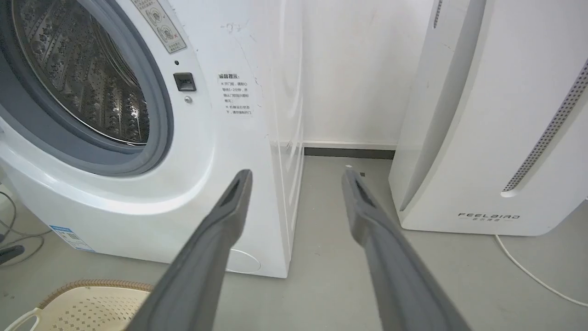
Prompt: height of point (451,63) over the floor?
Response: Measured up from the floor, point (451,63) is at 453 mm.

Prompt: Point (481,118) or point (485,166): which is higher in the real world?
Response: The one that's higher is point (481,118).

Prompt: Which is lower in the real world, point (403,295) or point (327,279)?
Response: Of point (403,295) and point (327,279), point (327,279) is lower.

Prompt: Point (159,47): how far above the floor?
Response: Relative to the floor, the height of point (159,47) is 526 mm.

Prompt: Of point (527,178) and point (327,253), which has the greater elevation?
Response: Of point (527,178) and point (327,253), point (527,178) is higher.

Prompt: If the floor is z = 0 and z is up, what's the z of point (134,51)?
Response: Relative to the floor, the height of point (134,51) is 523 mm.

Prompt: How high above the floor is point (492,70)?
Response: Measured up from the floor, point (492,70) is at 455 mm.

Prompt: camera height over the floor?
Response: The lens's height over the floor is 574 mm.

